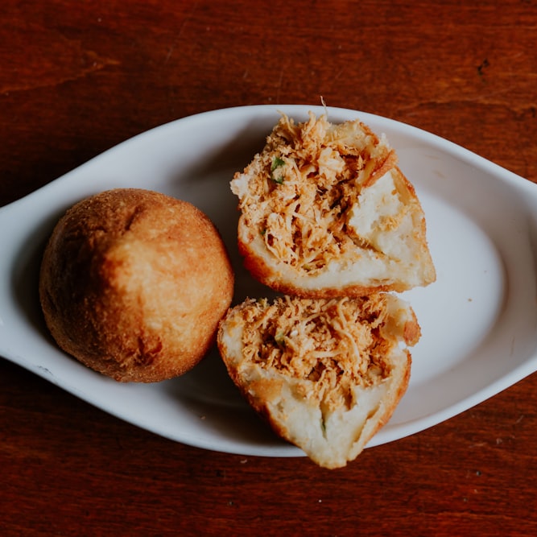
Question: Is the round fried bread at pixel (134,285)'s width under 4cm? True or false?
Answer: false

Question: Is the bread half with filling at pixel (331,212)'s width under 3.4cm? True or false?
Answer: false

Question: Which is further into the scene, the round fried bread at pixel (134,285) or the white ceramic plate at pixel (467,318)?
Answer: white ceramic plate

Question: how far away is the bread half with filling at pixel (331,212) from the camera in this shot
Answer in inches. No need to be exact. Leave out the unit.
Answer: 10

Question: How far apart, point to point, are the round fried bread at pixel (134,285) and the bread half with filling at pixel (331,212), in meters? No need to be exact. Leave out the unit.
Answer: 0.07

